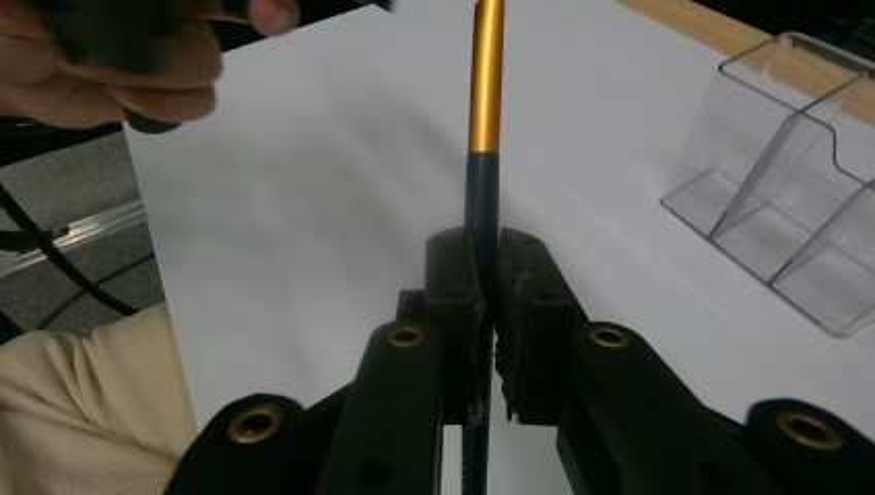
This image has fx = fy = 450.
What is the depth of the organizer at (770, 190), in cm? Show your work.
Actual size ≈ 13.6 cm
Opposite edges: (768, 42), (768, 285)
Size in the image = 285 - 42 = 243 px
Depth = focal length · actual size / size in the image = 450 · 13.6 / 243 = 25.2 cm
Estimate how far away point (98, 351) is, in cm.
33.8
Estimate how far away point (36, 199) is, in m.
1.347
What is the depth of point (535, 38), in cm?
44.7
